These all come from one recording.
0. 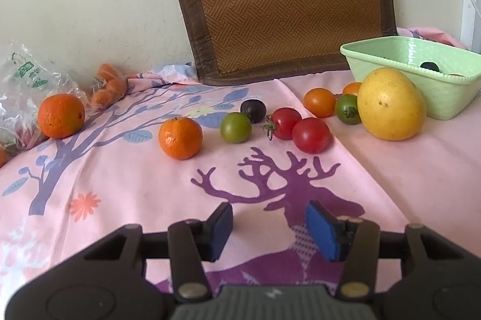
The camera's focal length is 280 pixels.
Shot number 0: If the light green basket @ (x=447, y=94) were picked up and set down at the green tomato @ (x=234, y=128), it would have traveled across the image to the left.
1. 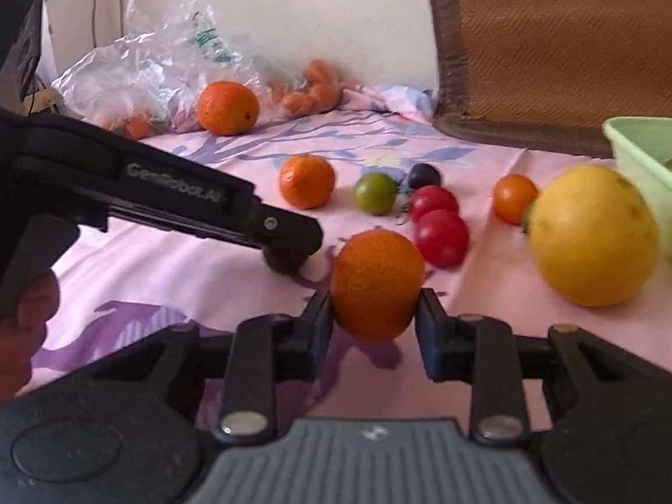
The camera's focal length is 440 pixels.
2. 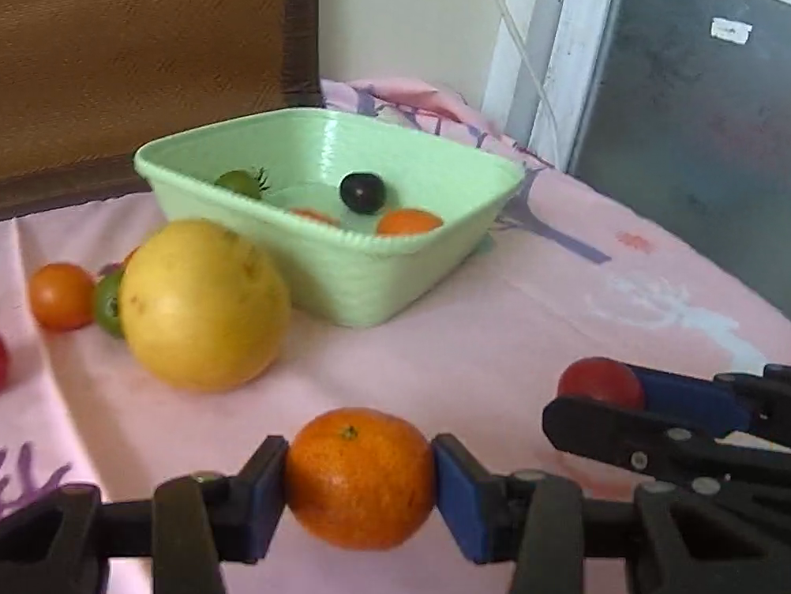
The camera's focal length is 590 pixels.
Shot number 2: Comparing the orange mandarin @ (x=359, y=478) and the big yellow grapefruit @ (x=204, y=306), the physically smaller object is the orange mandarin.
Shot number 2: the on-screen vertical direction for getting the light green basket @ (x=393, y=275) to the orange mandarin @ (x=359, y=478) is down
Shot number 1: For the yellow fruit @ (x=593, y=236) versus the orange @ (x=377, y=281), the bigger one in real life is the yellow fruit.
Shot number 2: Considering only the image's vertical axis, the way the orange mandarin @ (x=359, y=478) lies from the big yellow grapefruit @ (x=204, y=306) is down.
